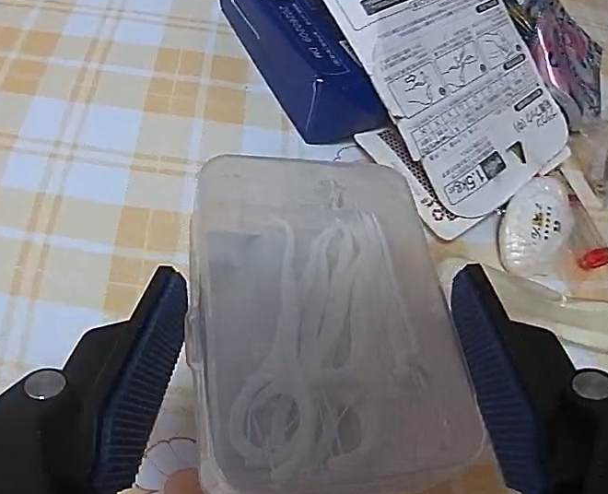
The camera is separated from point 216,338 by 124 millimeters.
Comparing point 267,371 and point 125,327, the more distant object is point 267,371.
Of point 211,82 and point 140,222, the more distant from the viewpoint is point 211,82.
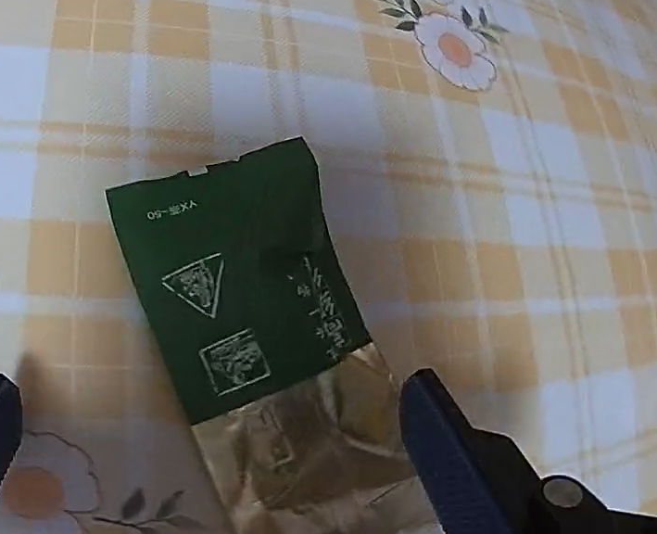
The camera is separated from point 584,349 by 196 millimeters.
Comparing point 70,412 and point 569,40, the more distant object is point 569,40.
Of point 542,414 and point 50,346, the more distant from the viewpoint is point 542,414.
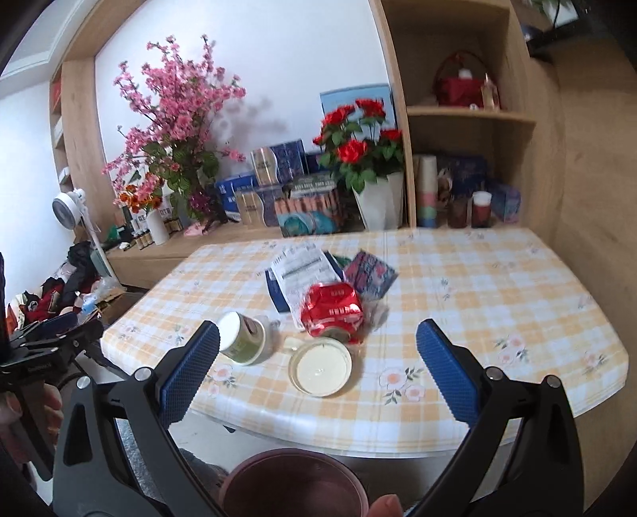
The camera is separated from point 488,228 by 656 millimeters.
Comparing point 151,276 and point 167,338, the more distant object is point 151,276.
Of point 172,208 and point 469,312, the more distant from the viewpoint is point 172,208.
